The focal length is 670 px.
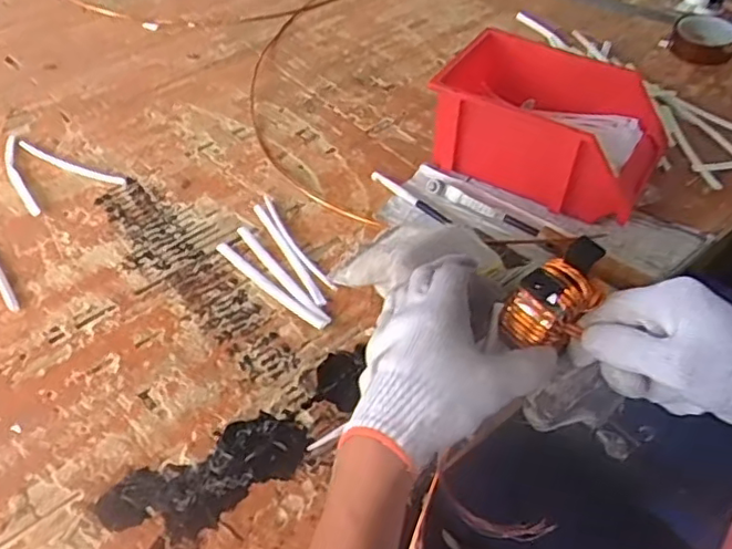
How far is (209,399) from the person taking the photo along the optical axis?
1.966ft

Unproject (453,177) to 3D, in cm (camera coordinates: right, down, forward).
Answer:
(10.3, -11.4, 78.3)

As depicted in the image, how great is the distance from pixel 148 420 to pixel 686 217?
590mm

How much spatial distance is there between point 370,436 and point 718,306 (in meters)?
0.237

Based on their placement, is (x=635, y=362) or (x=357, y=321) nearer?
(x=635, y=362)

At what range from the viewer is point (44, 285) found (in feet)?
2.260

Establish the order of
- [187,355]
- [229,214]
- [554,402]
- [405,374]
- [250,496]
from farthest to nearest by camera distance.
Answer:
[229,214] → [187,355] → [250,496] → [554,402] → [405,374]

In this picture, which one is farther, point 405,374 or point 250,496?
point 250,496

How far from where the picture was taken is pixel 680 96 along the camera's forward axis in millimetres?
870

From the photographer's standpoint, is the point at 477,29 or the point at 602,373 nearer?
the point at 602,373

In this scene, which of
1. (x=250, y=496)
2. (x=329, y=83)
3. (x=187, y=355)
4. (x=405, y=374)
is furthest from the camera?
(x=329, y=83)

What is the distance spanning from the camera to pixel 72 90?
94.0cm

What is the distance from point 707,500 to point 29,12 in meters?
1.188

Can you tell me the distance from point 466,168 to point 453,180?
0.80 inches

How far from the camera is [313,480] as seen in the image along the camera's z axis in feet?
1.798

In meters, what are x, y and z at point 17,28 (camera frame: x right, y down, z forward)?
(-0.549, -0.388, 1.050)

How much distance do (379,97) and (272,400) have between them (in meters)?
0.472

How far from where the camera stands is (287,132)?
0.859 metres

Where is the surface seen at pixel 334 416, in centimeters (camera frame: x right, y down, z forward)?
(-2.7, 12.5, 58.5)

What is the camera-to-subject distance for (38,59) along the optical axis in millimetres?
989

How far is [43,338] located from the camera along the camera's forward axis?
0.643 meters

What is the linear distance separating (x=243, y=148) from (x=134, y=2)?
472 mm

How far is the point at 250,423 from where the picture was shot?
581 millimetres
